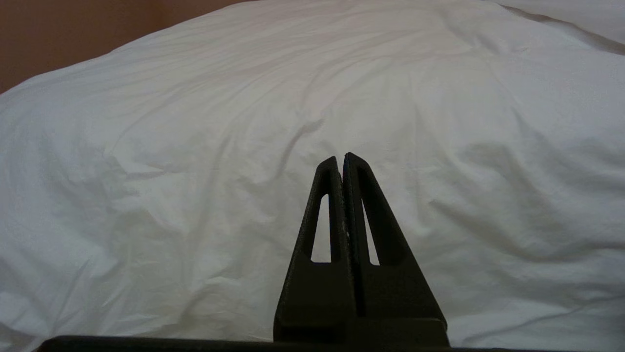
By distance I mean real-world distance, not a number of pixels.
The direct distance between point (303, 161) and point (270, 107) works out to 10.1 cm.
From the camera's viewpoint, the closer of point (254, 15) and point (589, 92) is point (589, 92).
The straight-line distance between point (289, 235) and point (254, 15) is 103.7 cm.
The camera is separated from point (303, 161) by 44.4 cm.
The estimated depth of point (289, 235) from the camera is 46.0 cm.
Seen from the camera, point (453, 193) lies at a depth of 42.2 cm.
